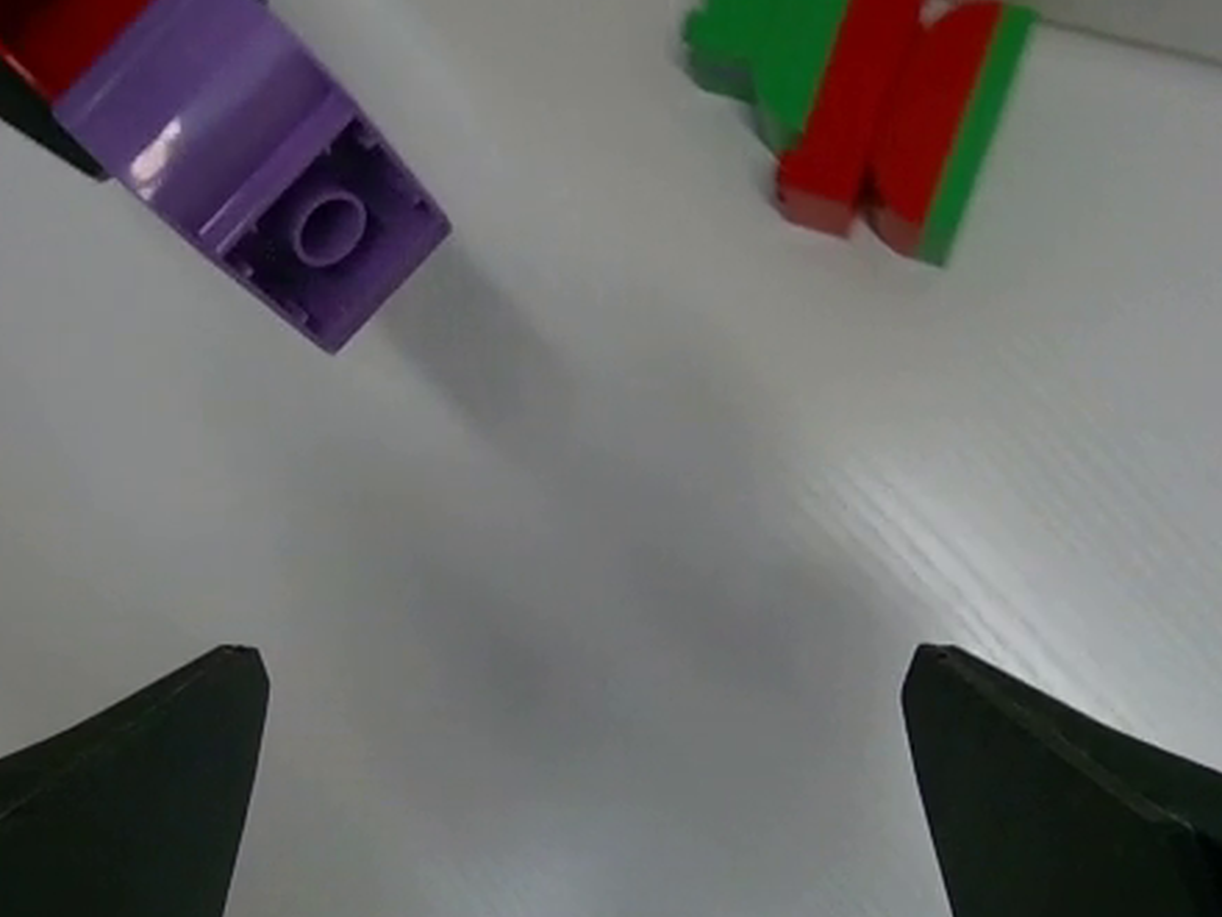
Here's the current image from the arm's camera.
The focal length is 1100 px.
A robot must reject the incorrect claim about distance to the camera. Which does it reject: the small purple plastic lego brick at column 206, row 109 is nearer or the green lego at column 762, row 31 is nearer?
the green lego is nearer
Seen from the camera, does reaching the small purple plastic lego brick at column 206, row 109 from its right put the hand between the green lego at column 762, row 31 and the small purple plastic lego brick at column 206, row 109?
yes
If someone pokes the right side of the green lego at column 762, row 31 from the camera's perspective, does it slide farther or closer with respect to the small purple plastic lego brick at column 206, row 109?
closer
